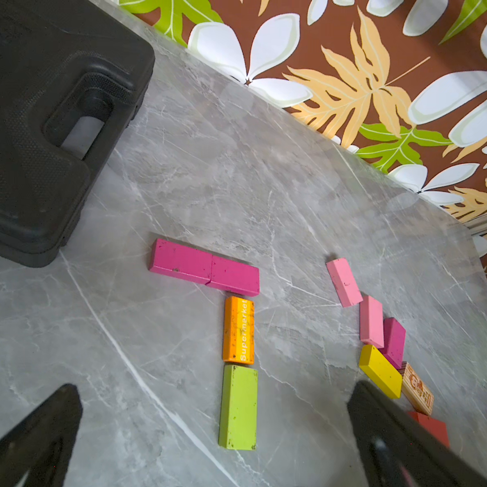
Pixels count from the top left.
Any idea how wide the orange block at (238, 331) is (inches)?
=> around 1.2 inches
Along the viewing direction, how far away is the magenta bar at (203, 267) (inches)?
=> around 10.9 inches
